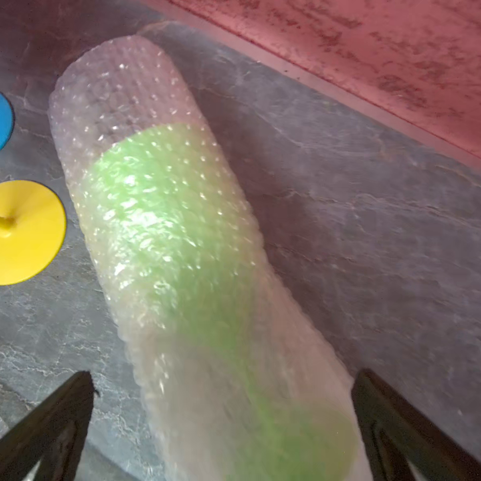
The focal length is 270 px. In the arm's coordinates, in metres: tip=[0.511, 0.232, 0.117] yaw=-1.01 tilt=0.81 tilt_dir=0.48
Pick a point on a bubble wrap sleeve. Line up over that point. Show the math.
Bubble wrap sleeve: at (114, 83)
Going straight down, the gripper lands at: (215, 380)
Error right in the image: about -0.054 m
Error up in the image: about 0.128 m
Image right, in the arm's axes = (cos(yaw), sin(yaw)) = (cos(-1.01), sin(-1.01)) = (0.532, -0.847)
Image up, in the arm's axes = (-sin(yaw), cos(yaw)) = (0.847, 0.532)
Move = error right * image right + error up * image up = -0.054 * (0.532, -0.847) + 0.128 * (0.847, 0.532) = (0.080, 0.114) m
New position = tip + move = (0.511, 0.232) + (0.080, 0.114) = (0.591, 0.346) m
Length of the move = sqrt(0.080^2 + 0.114^2) = 0.139 m
Lined up already (within 0.02 m)? 0.139 >= 0.02, so no
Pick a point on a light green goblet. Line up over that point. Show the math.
Light green goblet: at (170, 258)
Going straight down, the gripper lands at: (215, 380)
Error right in the image: about -0.020 m
Error up in the image: about 0.048 m
Image right, in the arm's axes = (cos(yaw), sin(yaw)) = (cos(-1.01), sin(-1.01)) = (0.532, -0.847)
Image up, in the arm's axes = (-sin(yaw), cos(yaw)) = (0.847, 0.532)
Move = error right * image right + error up * image up = -0.020 * (0.532, -0.847) + 0.048 * (0.847, 0.532) = (0.030, 0.042) m
New position = tip + move = (0.511, 0.232) + (0.030, 0.042) = (0.541, 0.274) m
Length of the move = sqrt(0.030^2 + 0.042^2) = 0.052 m
Lined up already (within 0.02 m)? 0.052 >= 0.02, so no
